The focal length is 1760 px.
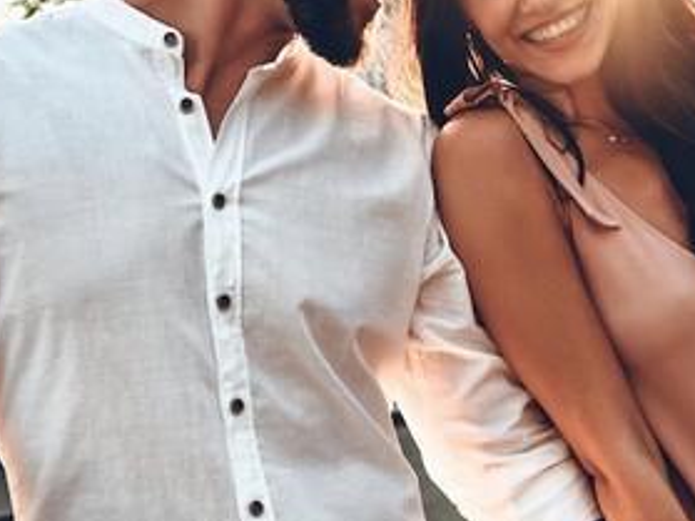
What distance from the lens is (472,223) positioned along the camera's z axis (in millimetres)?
2024

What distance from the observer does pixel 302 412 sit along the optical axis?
180 centimetres

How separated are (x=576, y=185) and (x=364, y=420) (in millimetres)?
418

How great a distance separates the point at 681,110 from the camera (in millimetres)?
2269

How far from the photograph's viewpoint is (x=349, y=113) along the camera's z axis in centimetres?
203

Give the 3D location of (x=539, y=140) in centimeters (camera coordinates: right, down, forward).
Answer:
(23, -14, 210)

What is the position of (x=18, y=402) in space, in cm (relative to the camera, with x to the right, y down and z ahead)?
(-33, 14, 178)

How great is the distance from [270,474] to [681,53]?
3.05 feet

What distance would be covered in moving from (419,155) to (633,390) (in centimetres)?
37

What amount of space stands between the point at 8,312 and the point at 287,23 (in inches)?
19.5

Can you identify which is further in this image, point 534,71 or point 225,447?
point 534,71

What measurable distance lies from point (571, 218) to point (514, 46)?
278mm

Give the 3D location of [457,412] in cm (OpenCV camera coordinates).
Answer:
(13, 17, 202)

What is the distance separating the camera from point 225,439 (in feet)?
5.79

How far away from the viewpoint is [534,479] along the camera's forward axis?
1.97m

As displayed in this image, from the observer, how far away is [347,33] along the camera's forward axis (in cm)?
201

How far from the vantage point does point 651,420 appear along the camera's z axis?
80.2 inches

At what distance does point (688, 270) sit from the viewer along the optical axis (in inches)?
81.3

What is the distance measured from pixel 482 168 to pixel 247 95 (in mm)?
297
